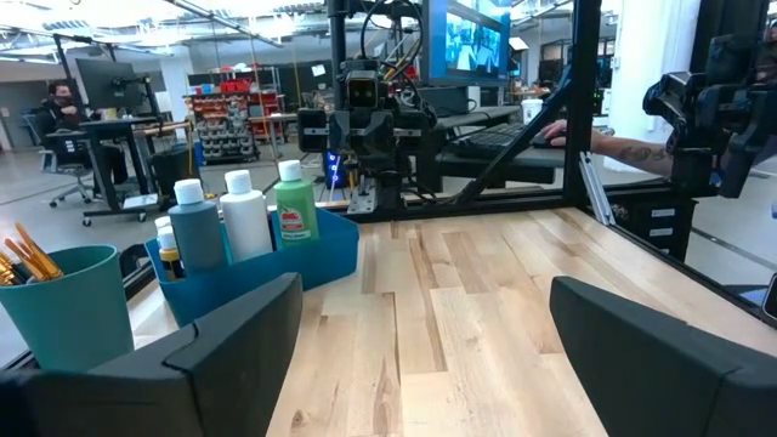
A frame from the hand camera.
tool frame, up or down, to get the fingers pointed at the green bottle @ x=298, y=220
To aim directly at the green bottle @ x=298, y=220, the end effector must shift, in its own frame, down.
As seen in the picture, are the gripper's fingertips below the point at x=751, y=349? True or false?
False.
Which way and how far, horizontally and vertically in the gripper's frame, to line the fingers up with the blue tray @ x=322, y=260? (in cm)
To center the blue tray @ x=322, y=260 on the tool axis, the gripper moves 9.1 cm to the left and 13.8 cm down.
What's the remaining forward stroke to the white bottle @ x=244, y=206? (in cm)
About 33.0 cm, forward only.
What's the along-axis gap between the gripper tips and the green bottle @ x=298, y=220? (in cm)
About 35.5 cm.
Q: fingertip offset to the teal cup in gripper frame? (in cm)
The teal cup is 28.1 cm to the left, 12.8 cm down and 18.1 cm forward.
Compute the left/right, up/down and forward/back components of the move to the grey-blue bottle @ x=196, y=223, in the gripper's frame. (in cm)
The hand-frame displacement from the fingertips to the grey-blue bottle @ x=196, y=223 is 22.1 cm to the left, 9.0 cm down and 29.6 cm forward.
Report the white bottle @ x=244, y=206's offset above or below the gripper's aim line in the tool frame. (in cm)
The gripper's vertical error to the white bottle @ x=244, y=206, expressed in its own frame, is 8.1 cm down.
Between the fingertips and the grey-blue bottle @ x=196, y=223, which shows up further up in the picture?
In the picture, the grey-blue bottle @ x=196, y=223 appears further up.
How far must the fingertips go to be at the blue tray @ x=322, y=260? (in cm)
Close to 35.1 cm.
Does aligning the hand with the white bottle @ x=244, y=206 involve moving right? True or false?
False.
